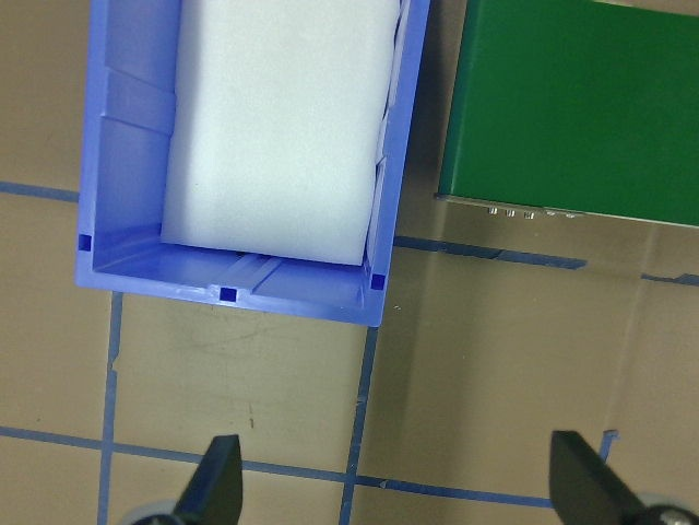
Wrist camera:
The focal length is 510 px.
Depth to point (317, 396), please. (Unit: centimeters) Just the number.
49.0
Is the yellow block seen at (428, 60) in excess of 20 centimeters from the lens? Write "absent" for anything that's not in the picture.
absent
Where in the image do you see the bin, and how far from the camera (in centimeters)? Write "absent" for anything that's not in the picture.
(120, 273), 34.1 centimeters
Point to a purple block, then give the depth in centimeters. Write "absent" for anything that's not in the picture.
absent
